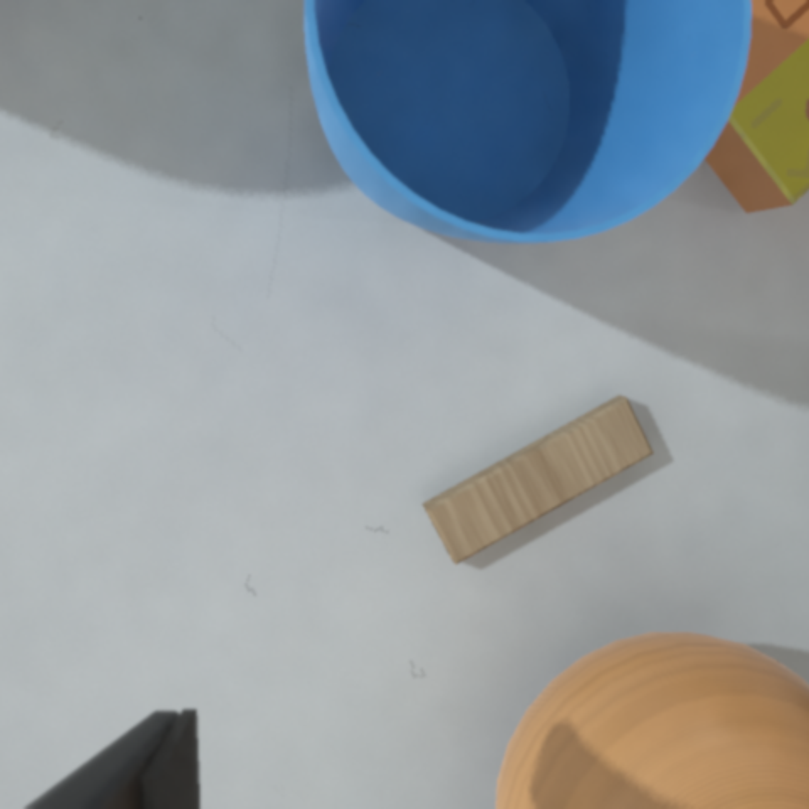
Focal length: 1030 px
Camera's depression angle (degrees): 80°
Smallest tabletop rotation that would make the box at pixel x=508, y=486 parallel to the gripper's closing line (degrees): 27°
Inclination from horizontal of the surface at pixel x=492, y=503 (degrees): 0°
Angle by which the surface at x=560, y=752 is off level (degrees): 77°
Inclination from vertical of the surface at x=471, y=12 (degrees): 90°
